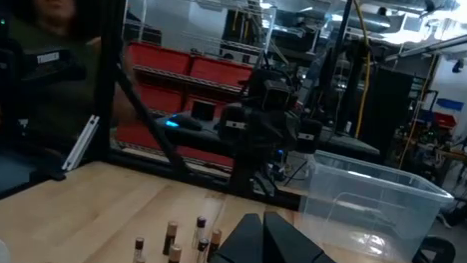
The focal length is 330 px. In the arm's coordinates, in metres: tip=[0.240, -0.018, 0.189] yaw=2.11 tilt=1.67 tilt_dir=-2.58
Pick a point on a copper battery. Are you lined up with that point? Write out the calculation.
Copper battery: pixel (173, 225)
Going straight down, the gripper lands: below the picture
Error right in the picture ≈ -0.047 m
Error up in the picture ≈ 0.322 m
Picture right, in the arm's axes = (cos(yaw), sin(yaw)) = (cos(2.11), sin(2.11)) = (-0.513, 0.858)
Picture up, in the arm's axes = (-sin(yaw), cos(yaw)) = (-0.858, -0.513)
Move = error right * picture right + error up * picture up = -0.047 * (-0.513, 0.858) + 0.322 * (-0.858, -0.513) = (-0.252, -0.206) m
Target = tip + move = (0.240, -0.018) + (-0.252, -0.206) = (-0.012, -0.224) m
Length of the move = sqrt((-0.252)^2 + (-0.206)^2) = 0.325 m
Lined up (within 0.02 m)? 0.325 >= 0.02, so no
